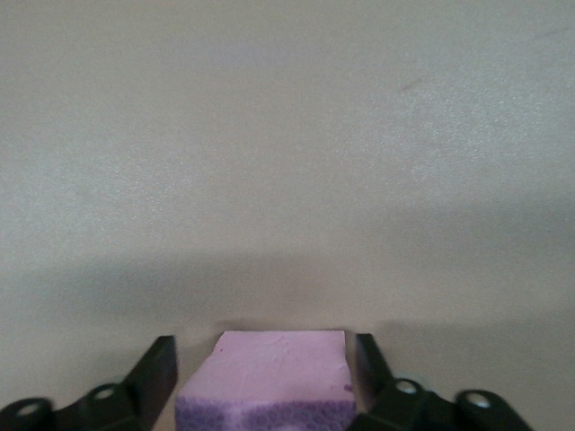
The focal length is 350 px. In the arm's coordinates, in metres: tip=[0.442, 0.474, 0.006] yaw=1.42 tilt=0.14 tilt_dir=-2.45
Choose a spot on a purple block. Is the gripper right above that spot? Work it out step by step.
Purple block: pixel (274, 381)
Spot straight below the gripper: (266, 343)
Offset right in the picture ≈ 0.008 m
Offset up in the picture ≈ -0.001 m
Picture right, in the arm's axes = (cos(yaw), sin(yaw)) = (cos(1.42), sin(1.42)) = (0.150, 0.989)
Picture up, in the arm's axes = (-sin(yaw), cos(yaw)) = (-0.989, 0.150)
Move = offset right · picture right + offset up · picture up = 0.008 · (0.150, 0.989) + (-0.001) · (-0.989, 0.150) = (0.002, 0.008) m
Target = tip + move = (0.442, 0.474) + (0.002, 0.008) = (0.444, 0.482) m
Length of the move = √(0.002² + 0.008²) = 0.008 m
Lined up (within 0.02 m)? 0.008 < 0.02, so yes
